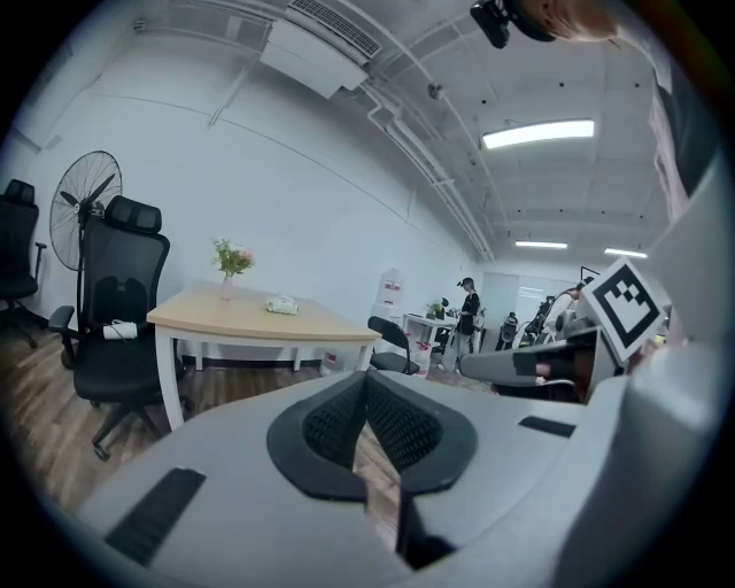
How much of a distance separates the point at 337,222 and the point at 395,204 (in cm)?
101.8

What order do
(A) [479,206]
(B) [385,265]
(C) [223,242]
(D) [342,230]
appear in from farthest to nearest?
(A) [479,206] → (B) [385,265] → (D) [342,230] → (C) [223,242]

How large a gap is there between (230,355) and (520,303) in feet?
19.714

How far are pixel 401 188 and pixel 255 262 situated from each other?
7.111ft

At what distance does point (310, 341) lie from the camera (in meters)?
0.678

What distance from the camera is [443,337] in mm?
3021

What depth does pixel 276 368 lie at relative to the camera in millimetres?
1483

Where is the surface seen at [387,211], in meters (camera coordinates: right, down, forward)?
(0.290, -1.046, 2.194)

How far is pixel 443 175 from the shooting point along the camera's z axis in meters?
1.987

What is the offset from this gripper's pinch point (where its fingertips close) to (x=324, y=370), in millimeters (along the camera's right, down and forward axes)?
(-429, 766, 1528)

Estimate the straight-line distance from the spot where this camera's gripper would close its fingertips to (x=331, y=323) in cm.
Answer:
84.5

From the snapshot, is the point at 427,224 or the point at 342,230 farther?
the point at 427,224

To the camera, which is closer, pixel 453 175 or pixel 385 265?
pixel 385 265

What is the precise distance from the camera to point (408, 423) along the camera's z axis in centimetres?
7.0

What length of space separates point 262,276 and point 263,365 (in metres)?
0.831

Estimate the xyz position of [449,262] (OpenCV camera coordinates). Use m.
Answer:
(1.815, -0.596, 3.521)

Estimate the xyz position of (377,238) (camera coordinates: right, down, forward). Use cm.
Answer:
(14.3, -65.1, 212.8)

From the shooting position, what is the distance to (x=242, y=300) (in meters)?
0.859

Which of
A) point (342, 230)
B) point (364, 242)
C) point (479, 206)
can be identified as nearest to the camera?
point (342, 230)

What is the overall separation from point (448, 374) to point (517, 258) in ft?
13.861

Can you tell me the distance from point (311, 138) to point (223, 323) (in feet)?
6.264

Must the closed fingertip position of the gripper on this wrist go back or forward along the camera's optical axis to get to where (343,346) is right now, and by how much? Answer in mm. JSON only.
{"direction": "forward", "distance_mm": 696}

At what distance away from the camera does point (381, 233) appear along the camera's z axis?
2.172 m

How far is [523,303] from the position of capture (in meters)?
3.775

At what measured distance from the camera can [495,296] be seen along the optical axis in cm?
431.3

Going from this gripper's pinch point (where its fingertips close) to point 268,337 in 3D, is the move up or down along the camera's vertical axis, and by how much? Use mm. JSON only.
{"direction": "down", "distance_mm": 116}

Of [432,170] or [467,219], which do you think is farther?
[467,219]
